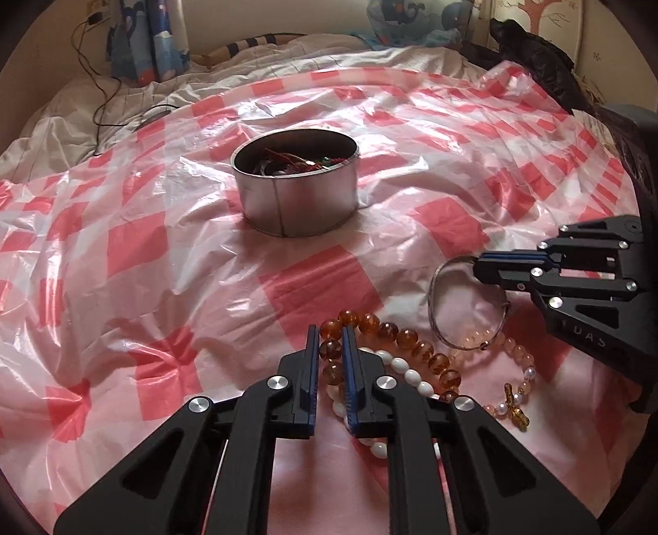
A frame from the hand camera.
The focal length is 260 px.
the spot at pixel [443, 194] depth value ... 20.3 cm
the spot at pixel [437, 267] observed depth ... 15.3 cm
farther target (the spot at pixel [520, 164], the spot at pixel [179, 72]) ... The spot at pixel [179, 72]
